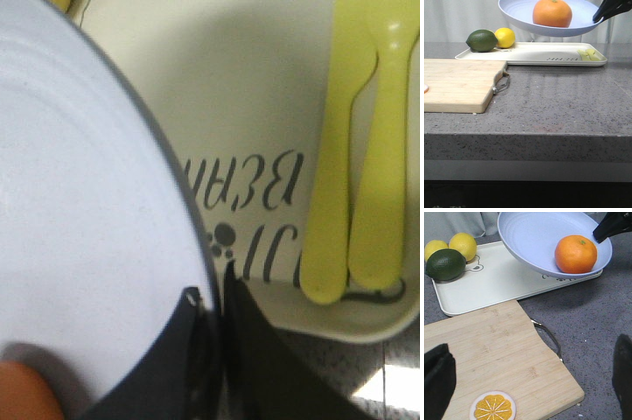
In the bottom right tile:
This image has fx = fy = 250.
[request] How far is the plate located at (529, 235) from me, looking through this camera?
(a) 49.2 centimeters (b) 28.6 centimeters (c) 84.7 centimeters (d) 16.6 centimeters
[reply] a
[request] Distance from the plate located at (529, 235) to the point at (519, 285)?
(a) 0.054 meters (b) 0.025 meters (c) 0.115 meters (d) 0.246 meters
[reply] c
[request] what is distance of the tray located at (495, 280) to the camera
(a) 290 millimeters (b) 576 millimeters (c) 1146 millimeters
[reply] b
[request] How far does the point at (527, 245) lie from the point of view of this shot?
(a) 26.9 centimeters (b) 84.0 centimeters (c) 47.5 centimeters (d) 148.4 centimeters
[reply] c
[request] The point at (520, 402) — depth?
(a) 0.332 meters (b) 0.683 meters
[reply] a
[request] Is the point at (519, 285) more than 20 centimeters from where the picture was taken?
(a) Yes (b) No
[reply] a
